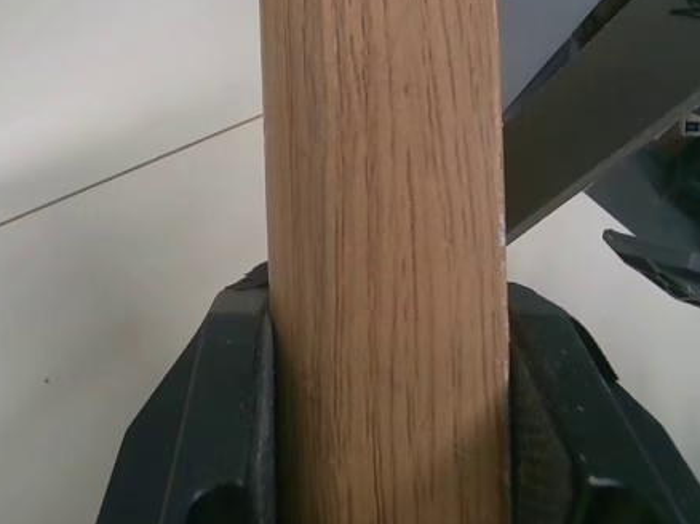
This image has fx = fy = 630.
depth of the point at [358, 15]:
0.078 metres
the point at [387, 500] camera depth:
0.074 metres
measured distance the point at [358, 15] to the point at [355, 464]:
0.055 metres
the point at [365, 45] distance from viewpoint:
0.078 metres
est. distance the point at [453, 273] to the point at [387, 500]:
0.028 metres
